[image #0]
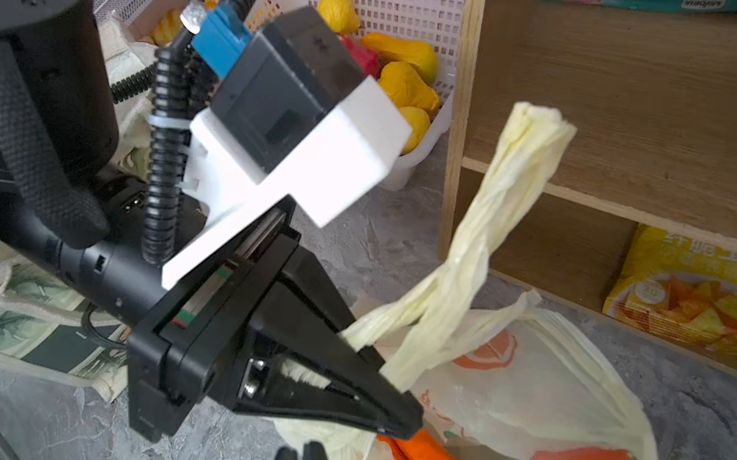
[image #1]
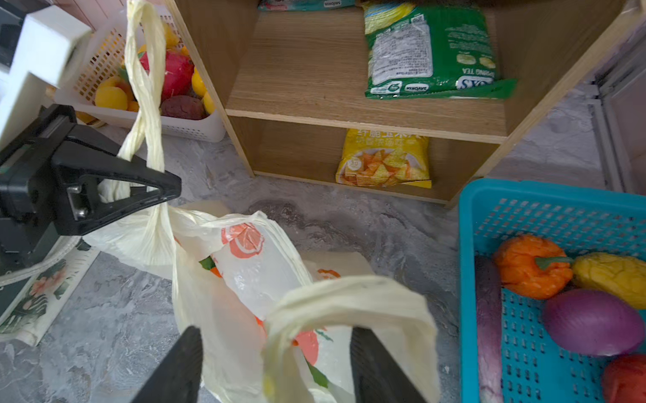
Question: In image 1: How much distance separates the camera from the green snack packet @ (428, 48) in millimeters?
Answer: 300 mm.

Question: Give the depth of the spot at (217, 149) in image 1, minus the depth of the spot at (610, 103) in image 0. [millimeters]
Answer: 179 mm.

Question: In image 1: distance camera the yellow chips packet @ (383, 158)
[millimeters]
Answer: 447 mm.

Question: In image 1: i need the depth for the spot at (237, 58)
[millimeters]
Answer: 340 mm.

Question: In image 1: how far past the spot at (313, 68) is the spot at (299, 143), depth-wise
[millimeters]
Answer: 139 mm.

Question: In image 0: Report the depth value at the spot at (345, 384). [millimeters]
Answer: 152 mm.

